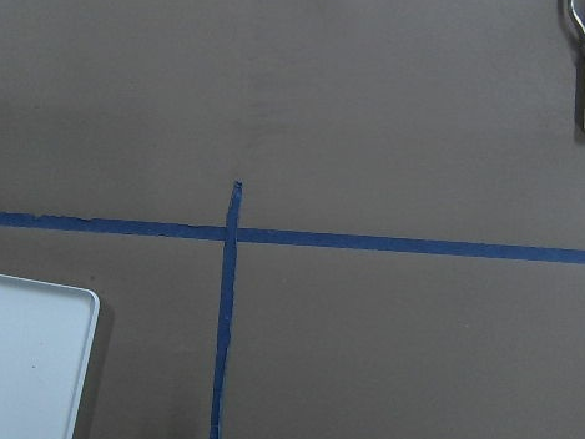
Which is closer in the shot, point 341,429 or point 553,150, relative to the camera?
point 341,429

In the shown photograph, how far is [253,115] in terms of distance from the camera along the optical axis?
1.388ft

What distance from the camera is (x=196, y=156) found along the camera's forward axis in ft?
1.372

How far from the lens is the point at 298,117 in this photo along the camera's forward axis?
1.389ft

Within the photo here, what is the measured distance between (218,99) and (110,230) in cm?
12.0

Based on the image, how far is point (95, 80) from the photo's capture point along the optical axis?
0.424 m

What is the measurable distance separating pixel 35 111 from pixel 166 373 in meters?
0.206

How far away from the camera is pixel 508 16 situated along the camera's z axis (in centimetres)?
43.7

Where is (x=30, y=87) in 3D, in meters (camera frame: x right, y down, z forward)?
(-0.186, -0.093, 0.423)

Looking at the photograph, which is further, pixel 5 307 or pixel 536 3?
pixel 536 3

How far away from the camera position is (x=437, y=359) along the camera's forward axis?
0.401 metres

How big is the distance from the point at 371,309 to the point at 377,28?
0.209 meters

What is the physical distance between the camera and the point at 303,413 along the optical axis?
0.395 m

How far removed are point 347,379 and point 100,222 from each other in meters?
0.203

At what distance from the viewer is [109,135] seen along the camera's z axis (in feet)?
1.375

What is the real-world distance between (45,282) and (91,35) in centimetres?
17.9

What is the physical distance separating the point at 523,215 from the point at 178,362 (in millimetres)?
266

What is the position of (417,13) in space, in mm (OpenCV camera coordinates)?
(94, -155, 436)

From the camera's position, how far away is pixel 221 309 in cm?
40.4

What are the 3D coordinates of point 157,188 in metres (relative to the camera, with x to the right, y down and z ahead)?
(-0.095, -0.021, 0.414)
